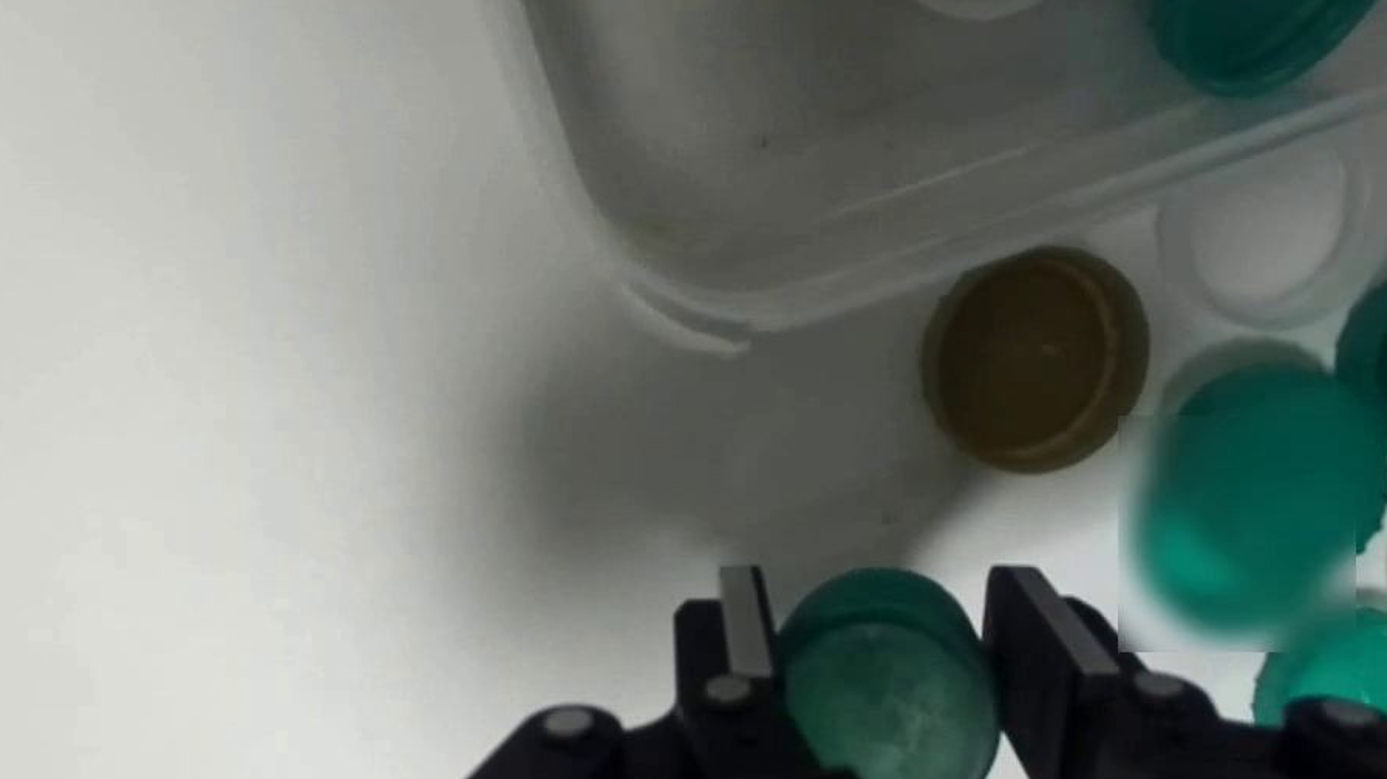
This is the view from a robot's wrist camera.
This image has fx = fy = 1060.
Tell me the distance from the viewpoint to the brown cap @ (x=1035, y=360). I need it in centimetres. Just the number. 19.3
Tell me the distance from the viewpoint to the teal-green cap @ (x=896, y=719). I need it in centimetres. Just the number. 15.5
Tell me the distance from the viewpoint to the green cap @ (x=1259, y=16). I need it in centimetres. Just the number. 17.5
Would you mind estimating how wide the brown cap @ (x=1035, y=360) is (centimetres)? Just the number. 4.3
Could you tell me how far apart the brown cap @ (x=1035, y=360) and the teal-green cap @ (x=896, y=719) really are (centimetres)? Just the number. 7.7
